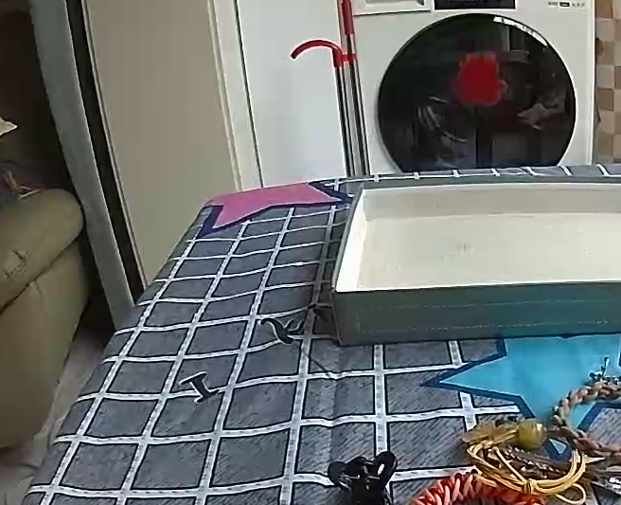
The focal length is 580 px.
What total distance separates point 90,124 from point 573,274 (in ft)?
3.514

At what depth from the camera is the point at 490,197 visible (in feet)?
1.635

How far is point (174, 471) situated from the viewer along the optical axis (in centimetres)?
26.9

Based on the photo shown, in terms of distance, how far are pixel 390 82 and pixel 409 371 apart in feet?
3.886

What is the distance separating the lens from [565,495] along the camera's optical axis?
0.680 ft

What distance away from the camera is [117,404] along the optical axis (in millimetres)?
329

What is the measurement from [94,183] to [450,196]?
3.082ft

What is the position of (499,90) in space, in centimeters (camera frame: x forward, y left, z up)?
(135.9, -44.5, 41.6)

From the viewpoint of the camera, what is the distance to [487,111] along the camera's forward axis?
1.380 m

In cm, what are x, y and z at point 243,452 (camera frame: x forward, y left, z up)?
(27.2, 3.4, -9.5)

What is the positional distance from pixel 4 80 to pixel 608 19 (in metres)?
1.482

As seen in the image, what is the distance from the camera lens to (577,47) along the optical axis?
4.295 ft

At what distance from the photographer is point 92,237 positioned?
127.7 centimetres

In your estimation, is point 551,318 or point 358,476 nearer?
point 358,476

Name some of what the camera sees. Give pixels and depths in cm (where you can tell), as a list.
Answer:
- brown braided bracelet (602, 422)
- shallow teal tray (558, 309): 30.9 cm

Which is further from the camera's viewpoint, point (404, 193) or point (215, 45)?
point (215, 45)

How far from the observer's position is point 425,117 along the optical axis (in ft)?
4.608
